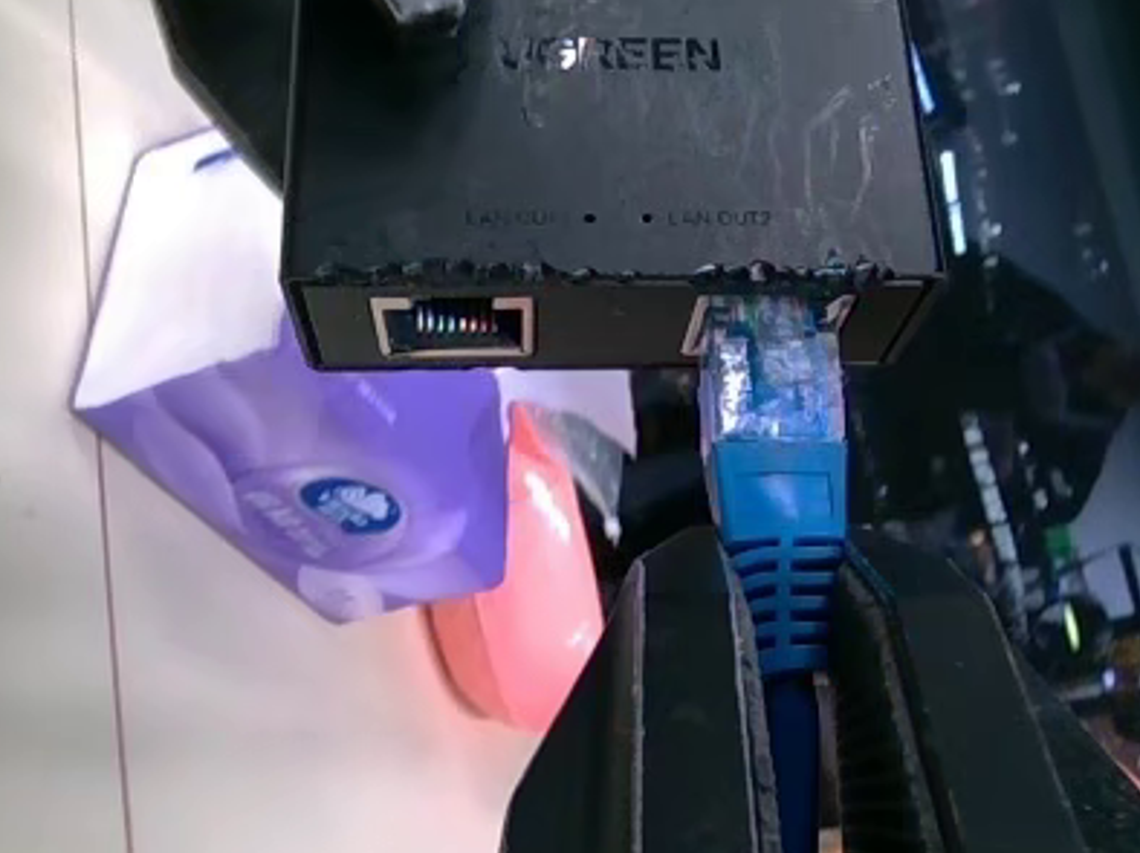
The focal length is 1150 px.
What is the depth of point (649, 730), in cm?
6.9
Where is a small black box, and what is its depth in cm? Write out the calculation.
Position in the image: (664, 117)
Edge pixels: (294, 116), (914, 110)
Span in the image = √((914 - 294)² + (116 - 110)²) = 620 px
True span ≈ 6.0 cm
Distance = focal length × true span / span in the image = 1150 × 6.0 / 620 = 11.1 cm
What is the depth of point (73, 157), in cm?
31.8
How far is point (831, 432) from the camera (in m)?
0.098
